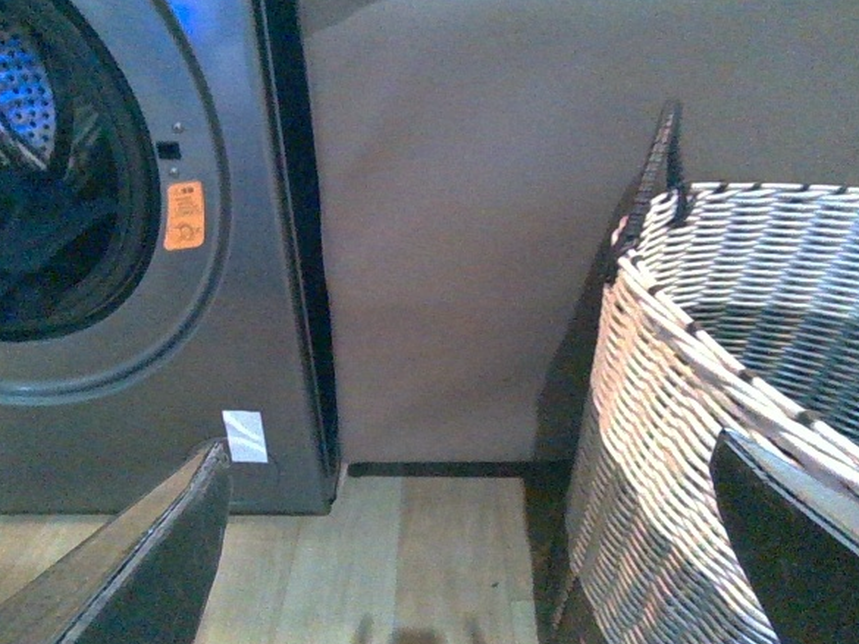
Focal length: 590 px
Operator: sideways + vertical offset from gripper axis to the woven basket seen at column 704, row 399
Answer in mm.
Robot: You'd move 134 mm to the right and 105 mm down.
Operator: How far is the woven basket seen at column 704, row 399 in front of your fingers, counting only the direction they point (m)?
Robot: That'd be 0.147 m.
